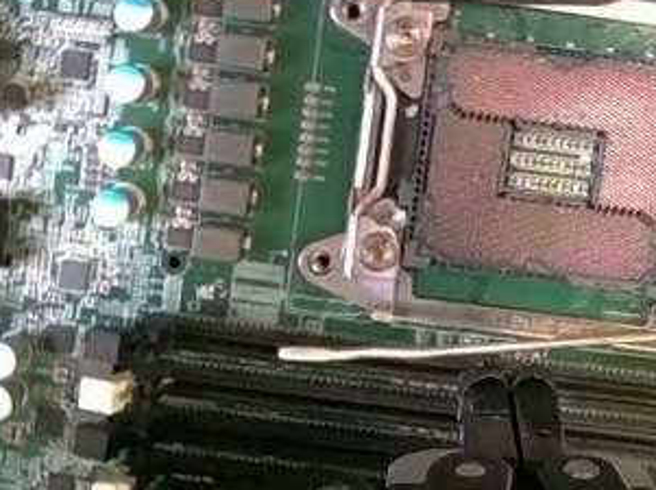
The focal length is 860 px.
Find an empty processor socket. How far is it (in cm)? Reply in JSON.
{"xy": [543, 153], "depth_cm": 18.9}
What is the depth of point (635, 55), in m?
0.188
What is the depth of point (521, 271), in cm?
18.7
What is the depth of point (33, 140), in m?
0.188
